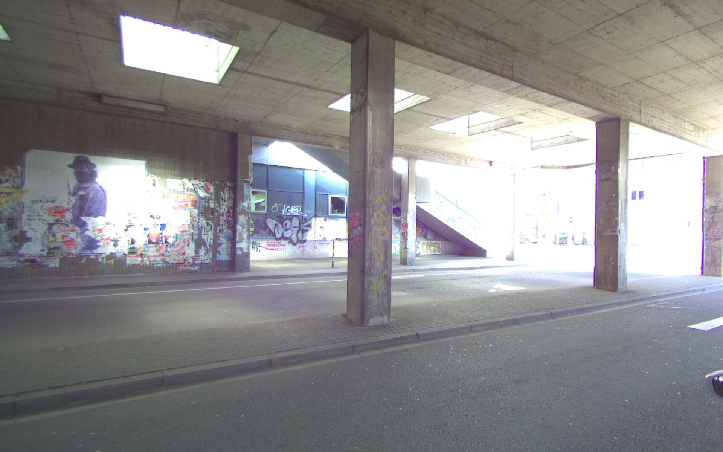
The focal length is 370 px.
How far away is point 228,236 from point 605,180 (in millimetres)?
10989

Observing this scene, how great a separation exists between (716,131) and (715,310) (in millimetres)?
8633

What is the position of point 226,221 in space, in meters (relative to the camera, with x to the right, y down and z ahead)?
(-4.59, -0.23, 12.33)

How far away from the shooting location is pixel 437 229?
69.5ft

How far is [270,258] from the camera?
52.7 feet

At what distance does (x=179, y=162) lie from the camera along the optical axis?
37.7ft

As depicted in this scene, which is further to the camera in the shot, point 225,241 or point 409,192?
point 409,192

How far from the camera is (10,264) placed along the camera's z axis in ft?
31.2

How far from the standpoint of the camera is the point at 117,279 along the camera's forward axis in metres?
9.76

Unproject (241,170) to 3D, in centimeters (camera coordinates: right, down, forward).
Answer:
(-406, -185, 1225)

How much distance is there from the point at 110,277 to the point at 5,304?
3301 mm

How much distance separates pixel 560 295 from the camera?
7.77m

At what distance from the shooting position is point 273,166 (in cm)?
1657

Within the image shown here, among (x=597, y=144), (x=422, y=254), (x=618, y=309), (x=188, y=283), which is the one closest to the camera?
(x=618, y=309)

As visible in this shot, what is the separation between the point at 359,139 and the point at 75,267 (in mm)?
9541

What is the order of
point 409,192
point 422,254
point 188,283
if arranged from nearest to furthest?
point 188,283, point 409,192, point 422,254

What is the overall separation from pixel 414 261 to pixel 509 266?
3.93 meters

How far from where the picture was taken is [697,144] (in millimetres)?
11678

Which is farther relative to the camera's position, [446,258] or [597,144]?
[446,258]

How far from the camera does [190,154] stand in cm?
1167

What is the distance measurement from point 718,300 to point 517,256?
12.2 metres

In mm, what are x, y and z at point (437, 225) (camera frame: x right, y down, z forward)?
(4084, -156, 20692)

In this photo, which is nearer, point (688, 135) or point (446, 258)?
point (688, 135)
